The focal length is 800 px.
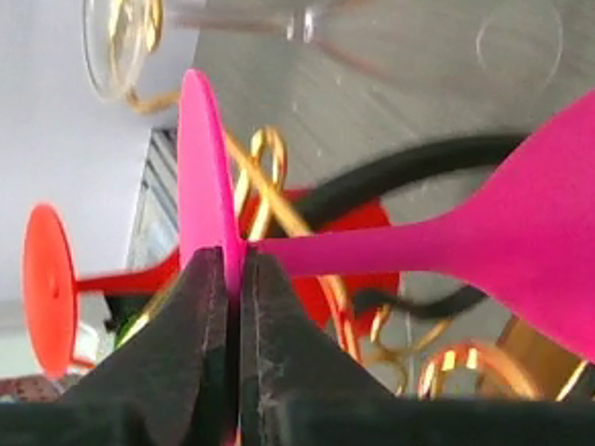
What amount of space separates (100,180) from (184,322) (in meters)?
0.920

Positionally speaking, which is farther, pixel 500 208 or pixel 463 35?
pixel 463 35

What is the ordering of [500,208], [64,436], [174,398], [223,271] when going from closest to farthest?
1. [64,436]
2. [174,398]
3. [223,271]
4. [500,208]

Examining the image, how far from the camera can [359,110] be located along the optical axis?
2.007 ft

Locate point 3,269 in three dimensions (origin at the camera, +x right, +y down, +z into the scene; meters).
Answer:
(-0.374, 0.059, 1.002)

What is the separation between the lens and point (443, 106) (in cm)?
53.1

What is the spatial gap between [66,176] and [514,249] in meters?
0.872

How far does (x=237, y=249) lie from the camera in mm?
133

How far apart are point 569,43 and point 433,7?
0.119 meters

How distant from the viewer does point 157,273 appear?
14.98 inches

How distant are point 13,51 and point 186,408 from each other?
847 mm

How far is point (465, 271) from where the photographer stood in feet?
0.537

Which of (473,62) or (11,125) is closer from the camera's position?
(473,62)

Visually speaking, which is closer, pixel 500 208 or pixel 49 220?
pixel 500 208

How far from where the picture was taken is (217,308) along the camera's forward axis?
4.32 inches

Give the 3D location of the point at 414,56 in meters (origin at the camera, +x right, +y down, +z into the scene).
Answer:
(0.081, -0.116, 0.553)

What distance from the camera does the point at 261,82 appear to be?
2.440 ft

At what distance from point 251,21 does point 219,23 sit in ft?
0.183

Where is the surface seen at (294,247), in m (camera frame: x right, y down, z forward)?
(-0.001, 0.004, 0.154)

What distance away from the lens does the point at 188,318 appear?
105mm

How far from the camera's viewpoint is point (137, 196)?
1031 millimetres

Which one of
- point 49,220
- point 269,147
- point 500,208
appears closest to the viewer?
point 500,208

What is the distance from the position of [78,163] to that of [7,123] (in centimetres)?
10.7
